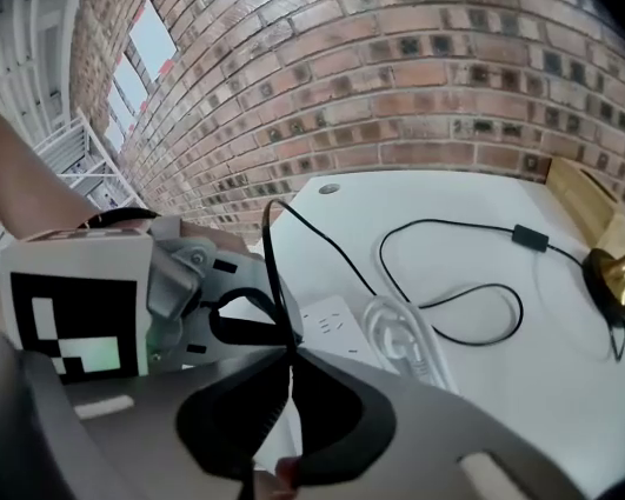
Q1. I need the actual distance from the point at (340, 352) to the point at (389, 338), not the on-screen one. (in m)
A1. 0.047m

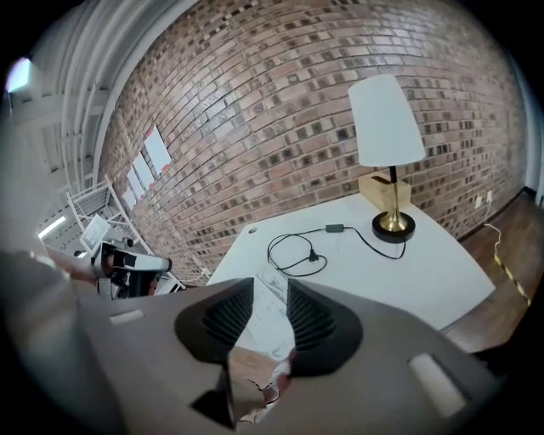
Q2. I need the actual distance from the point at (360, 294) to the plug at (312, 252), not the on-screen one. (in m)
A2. 0.177m

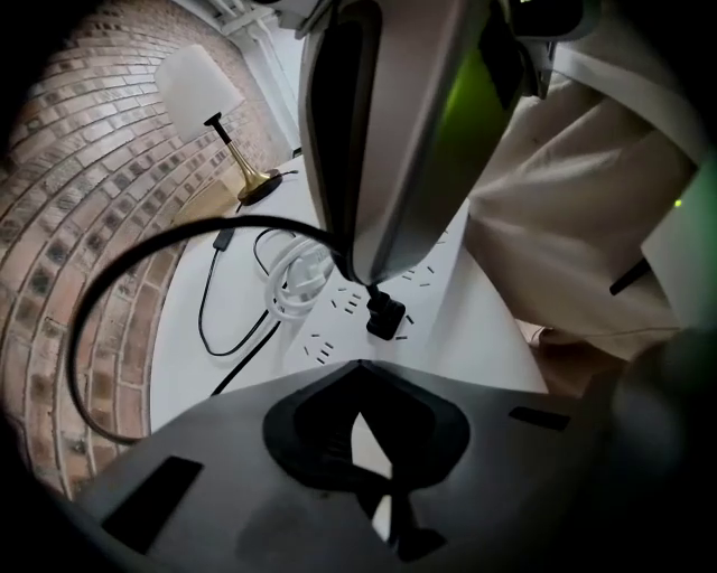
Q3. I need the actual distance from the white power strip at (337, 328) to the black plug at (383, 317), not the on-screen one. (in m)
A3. 0.039m

